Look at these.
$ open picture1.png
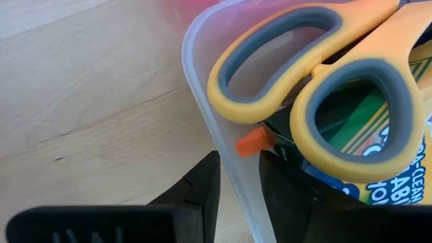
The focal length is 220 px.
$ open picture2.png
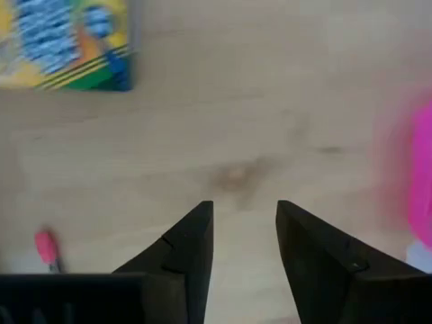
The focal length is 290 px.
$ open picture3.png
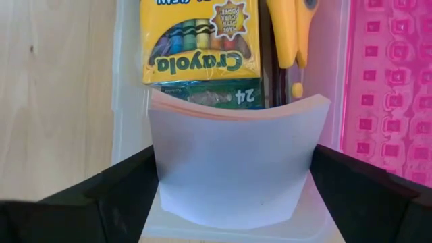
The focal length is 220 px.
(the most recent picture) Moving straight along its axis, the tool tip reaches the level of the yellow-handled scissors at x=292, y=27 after 43 millimetres.
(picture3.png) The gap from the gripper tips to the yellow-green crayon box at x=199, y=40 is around 68 millimetres.
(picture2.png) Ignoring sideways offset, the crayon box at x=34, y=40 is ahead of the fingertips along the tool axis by 62 millimetres.
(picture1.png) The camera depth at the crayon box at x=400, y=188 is 82 millimetres.
